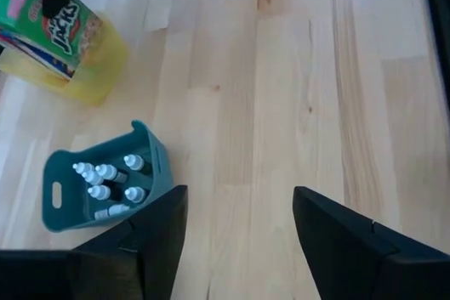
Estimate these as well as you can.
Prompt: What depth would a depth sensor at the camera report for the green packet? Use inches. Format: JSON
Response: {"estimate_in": 13.2}

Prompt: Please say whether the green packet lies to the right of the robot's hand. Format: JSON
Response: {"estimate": false}

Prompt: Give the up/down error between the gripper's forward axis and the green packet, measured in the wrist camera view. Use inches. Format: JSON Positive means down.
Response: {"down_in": -2.9}

